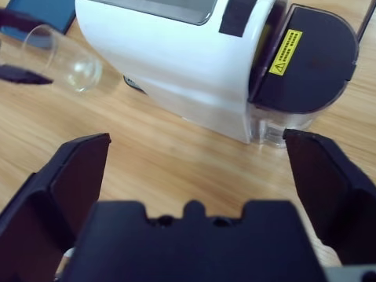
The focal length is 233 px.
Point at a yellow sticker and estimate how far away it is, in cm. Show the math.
Position in the image: (286, 53)
Edge pixels: (275, 74), (295, 30)
Apparent size = sqrt((295 - 275)^2 + (74 - 30)^2) = 48 px
Actual size ≈ 4.6 cm
Depth = focal length * actual size / apparent size = 233 * 4.6 / 48 = 22.3 cm
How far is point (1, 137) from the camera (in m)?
0.51
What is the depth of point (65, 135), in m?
0.47
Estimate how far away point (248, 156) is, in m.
0.36
